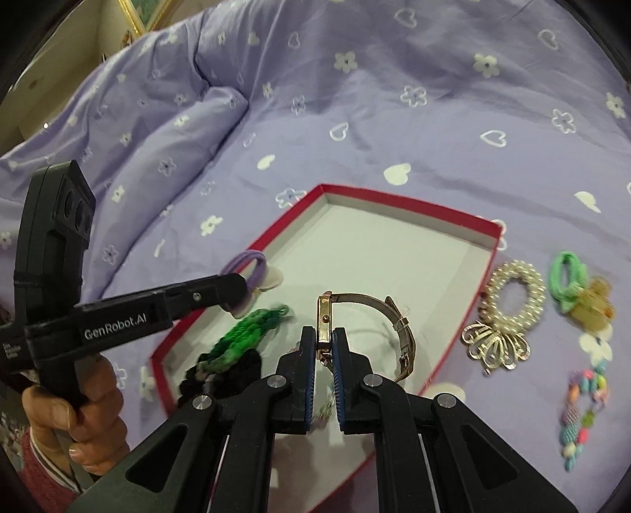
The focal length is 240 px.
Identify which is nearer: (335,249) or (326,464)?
(326,464)

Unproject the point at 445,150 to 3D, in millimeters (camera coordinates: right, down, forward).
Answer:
(155, -150, 247)

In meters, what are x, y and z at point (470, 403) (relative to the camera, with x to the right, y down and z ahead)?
(0.093, 0.082, 0.113)

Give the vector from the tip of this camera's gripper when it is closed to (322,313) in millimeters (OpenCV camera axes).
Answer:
(0, -13, 3)

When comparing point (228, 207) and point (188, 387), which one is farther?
point (228, 207)

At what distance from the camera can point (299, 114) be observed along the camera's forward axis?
1.366 feet

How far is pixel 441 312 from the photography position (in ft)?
0.525

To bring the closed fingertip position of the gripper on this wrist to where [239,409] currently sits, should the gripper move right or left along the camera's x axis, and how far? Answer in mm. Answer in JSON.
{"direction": "left", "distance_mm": 27}

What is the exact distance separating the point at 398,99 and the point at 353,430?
41.0 centimetres

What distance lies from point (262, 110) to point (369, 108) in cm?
30.7

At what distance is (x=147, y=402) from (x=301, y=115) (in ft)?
1.754

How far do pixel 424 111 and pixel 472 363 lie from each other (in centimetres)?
33.7

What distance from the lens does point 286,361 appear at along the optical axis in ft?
0.318

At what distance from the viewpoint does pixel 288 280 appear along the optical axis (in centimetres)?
23.6

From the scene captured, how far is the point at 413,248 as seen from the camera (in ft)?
0.674

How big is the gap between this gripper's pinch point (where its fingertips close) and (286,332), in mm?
77

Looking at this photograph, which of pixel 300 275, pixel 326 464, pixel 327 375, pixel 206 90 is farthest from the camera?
pixel 206 90

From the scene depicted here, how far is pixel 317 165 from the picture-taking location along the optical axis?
1.103 ft

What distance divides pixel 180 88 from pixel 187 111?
21.8cm

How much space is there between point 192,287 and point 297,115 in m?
0.434

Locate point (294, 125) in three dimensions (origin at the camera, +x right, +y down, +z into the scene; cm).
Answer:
(-5.1, -28.6, 41.5)

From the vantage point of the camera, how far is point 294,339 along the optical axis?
0.191m

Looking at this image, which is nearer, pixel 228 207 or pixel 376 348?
pixel 376 348

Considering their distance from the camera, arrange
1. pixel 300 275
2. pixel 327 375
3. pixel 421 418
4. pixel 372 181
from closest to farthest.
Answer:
pixel 421 418
pixel 327 375
pixel 300 275
pixel 372 181

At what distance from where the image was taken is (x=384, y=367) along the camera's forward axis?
151 mm

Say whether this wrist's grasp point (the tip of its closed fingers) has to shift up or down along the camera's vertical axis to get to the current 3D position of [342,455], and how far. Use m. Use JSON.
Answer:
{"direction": "down", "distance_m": 0.079}

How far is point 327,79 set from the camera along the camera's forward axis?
1.133ft
